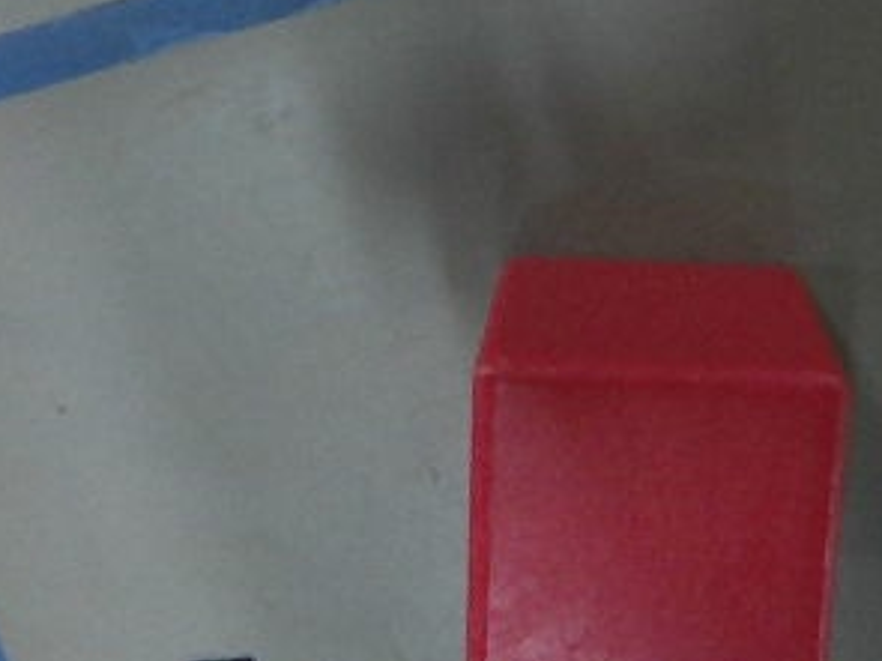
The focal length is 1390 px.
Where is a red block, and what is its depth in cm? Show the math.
Pixel: (656, 480)
Edges: (472, 473), (842, 488)
Size in pixels = sqrt((842 - 472)^2 + (488 - 473)^2) = 370 px
Real size ≈ 4.9 cm
Distance = focal length * real size / size in pixels = 1390 * 4.9 / 370 = 18.4 cm
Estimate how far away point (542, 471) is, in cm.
18.3
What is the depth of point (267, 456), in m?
0.236
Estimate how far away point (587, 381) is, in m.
0.182
